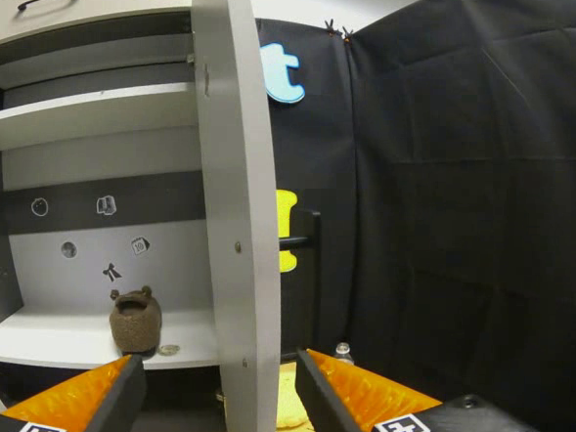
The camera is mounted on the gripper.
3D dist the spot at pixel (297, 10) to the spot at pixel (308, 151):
77.3 centimetres
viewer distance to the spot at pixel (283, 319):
115.8 centimetres
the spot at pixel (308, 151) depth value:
113.5 centimetres
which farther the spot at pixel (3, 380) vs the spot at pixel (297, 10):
the spot at pixel (297, 10)
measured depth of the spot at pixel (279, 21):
108.8 centimetres
